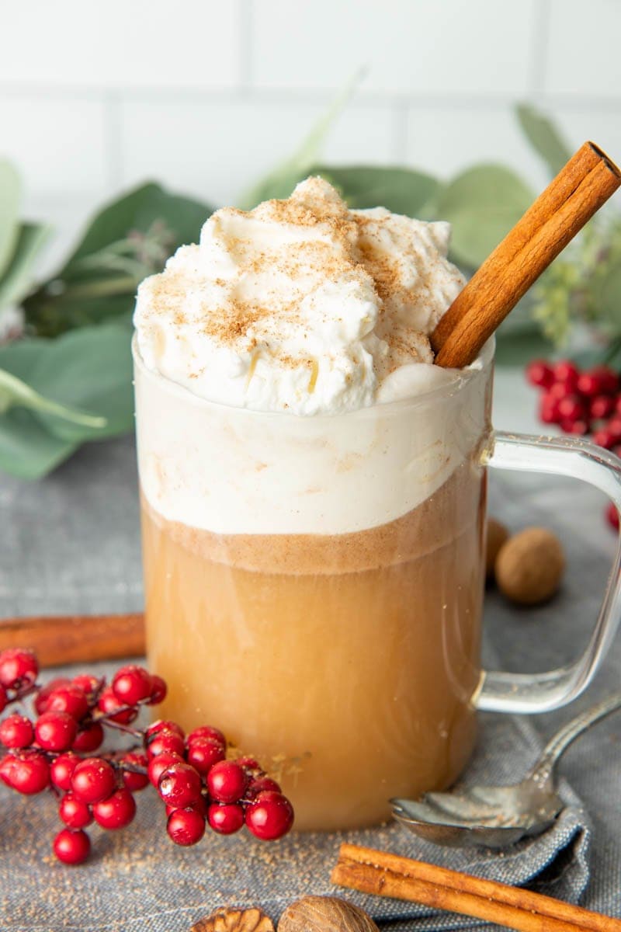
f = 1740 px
How far into the scene is the whipped cream swirl, counting from the camera, in mm? Tell me briefly.
385 mm.
Before I do anything, I need to know how wide the whipped cream near (298, 359) is. Use mm. Tell me briefly.
Just about 78 mm.
How much does the amber drink measure along its longest side, in mm? Tell me briefly.
Around 144 mm long.
How wide does the hand have to open to take the amber drink, in mm? Tell me briefly.
Just about 79 mm.
How long is the whipped cream swirl physically, in mm? Tell me briefly.
It's about 73 mm long.
Whats the length of the foam layer
Use mm. Tell me briefly.
About 76 mm.
